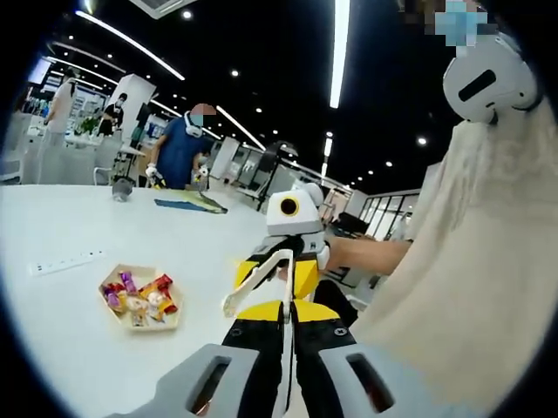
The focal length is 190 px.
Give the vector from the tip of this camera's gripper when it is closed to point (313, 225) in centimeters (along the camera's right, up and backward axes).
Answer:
(4.3, 3.4, -12.9)

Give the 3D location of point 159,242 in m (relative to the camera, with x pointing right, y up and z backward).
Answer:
(-0.455, -0.104, -0.558)

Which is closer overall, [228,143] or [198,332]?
[198,332]

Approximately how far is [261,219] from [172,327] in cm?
141.1

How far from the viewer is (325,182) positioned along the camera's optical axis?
5.661 meters

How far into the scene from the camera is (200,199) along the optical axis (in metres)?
1.368

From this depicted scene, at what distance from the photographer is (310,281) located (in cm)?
16.8

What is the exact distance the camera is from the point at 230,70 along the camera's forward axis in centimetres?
281.8

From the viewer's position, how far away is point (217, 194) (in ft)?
6.189

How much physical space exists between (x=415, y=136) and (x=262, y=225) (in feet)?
9.721

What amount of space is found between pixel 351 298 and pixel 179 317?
1149 millimetres

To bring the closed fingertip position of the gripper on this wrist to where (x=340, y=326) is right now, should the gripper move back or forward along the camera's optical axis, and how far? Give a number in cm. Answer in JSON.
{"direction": "back", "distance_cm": 5.2}

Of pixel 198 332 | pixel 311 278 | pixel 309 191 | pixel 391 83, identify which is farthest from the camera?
pixel 391 83

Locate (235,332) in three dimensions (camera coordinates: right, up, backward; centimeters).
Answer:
(-2.1, -5.2, -6.8)

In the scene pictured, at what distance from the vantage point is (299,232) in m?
0.260

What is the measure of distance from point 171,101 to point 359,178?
6.435 metres

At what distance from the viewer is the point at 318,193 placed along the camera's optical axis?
0.934 feet

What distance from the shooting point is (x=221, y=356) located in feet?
0.157

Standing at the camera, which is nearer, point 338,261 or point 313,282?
point 313,282

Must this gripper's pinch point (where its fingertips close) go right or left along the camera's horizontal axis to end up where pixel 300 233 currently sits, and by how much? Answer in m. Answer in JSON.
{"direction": "right", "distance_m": 0.026}

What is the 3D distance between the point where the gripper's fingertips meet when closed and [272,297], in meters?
0.528

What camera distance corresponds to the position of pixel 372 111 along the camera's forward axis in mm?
2448

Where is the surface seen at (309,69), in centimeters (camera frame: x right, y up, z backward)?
(40.4, 224.3, -219.2)

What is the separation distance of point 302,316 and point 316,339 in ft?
0.076

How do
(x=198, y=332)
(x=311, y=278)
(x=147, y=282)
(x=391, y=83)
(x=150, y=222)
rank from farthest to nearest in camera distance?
(x=391, y=83) → (x=150, y=222) → (x=147, y=282) → (x=198, y=332) → (x=311, y=278)

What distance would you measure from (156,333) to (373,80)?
2.938 meters

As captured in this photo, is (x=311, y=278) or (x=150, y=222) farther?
(x=150, y=222)
